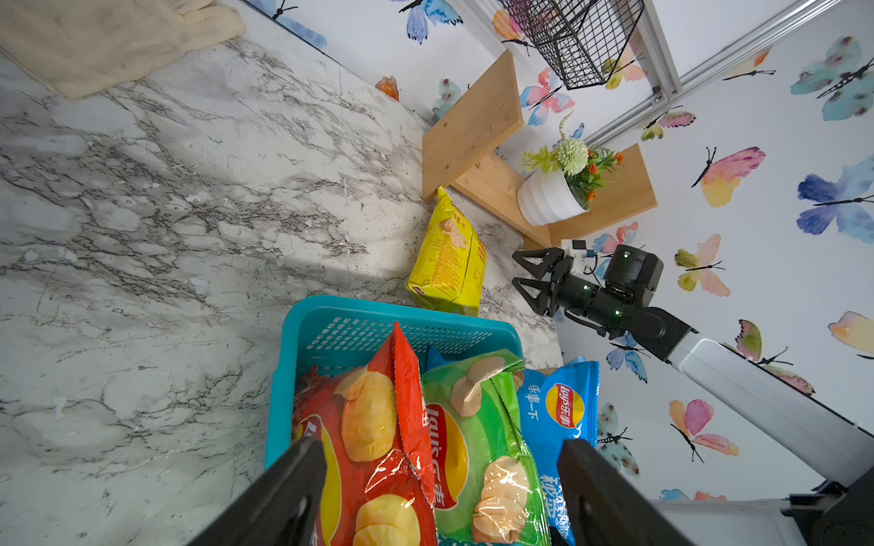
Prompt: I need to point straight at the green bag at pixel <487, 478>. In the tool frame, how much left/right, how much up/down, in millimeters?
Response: 36 millimeters to the right; 151 millimeters down

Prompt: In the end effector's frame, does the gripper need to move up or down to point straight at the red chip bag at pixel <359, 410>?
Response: Down

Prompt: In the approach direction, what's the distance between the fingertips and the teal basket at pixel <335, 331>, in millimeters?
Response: 201 millimeters

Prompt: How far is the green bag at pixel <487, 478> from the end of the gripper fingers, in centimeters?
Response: 17.7 centimeters

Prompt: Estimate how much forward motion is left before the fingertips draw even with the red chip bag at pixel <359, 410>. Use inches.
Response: 2.7 inches

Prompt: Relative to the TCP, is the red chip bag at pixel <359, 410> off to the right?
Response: No

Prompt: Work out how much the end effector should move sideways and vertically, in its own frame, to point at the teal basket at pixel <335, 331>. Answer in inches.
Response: 4.4 inches to the left; 4.0 inches down

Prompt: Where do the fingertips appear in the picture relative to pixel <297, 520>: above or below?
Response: Above

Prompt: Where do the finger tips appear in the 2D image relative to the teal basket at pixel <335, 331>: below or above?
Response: Below

